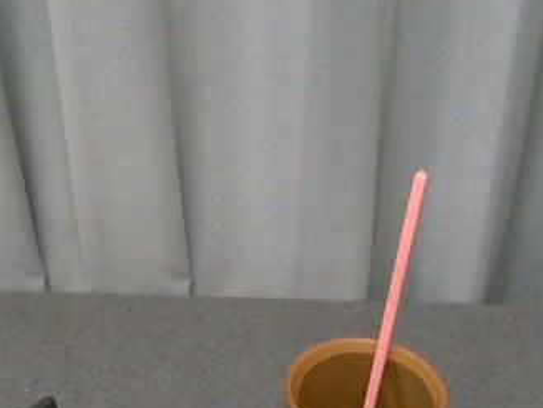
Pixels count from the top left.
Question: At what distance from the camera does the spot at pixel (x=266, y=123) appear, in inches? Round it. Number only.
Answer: 22

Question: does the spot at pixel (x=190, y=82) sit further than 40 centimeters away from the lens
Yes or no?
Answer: Yes

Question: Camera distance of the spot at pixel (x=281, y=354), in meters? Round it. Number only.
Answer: 0.55

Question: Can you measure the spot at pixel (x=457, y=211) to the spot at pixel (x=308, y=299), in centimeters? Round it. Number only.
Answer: 16

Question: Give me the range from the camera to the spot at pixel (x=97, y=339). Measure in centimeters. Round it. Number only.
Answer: 57

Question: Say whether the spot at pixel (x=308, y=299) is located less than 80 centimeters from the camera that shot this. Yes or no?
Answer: Yes

